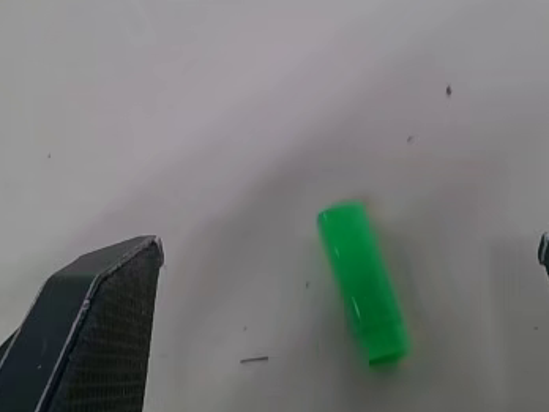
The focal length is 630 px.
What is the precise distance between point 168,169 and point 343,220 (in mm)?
41

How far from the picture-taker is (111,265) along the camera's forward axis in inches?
3.16

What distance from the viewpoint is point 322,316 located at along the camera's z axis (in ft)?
0.378

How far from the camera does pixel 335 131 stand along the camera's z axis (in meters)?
0.132

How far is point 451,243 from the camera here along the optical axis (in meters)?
0.118

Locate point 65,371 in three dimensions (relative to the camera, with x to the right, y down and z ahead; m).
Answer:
(-0.021, 0.017, 0.062)

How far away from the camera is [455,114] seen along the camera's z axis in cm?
13.0

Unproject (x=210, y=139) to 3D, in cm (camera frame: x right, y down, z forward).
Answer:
(-1.4, -1.4, 13.4)

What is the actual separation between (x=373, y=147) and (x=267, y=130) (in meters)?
0.023

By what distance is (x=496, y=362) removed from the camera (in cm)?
10.6

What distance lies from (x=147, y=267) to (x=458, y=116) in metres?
0.073

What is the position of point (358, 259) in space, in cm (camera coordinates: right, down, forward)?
(1.5, 0.9, 11.0)

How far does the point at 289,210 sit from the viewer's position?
12.5cm

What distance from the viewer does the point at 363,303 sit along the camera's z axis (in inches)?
4.17

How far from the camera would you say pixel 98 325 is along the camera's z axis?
2.80 inches

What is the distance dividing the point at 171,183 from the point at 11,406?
0.249ft
